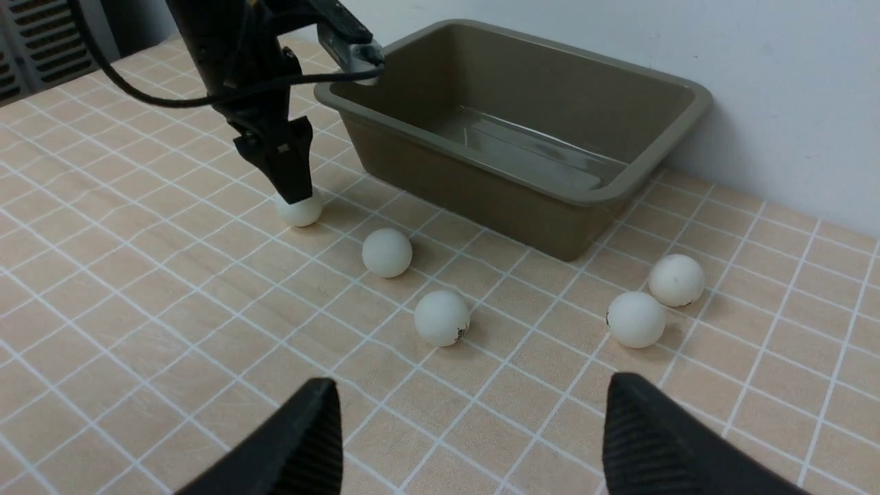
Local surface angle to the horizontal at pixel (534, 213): 73 degrees
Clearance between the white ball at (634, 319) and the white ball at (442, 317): 97 millimetres
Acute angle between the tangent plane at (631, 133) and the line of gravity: 6 degrees
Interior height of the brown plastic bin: 89 millimetres
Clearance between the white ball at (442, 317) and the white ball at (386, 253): 54 millimetres
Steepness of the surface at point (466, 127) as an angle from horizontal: 1 degree
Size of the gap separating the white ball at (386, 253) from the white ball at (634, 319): 156 millimetres
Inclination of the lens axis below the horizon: 41 degrees
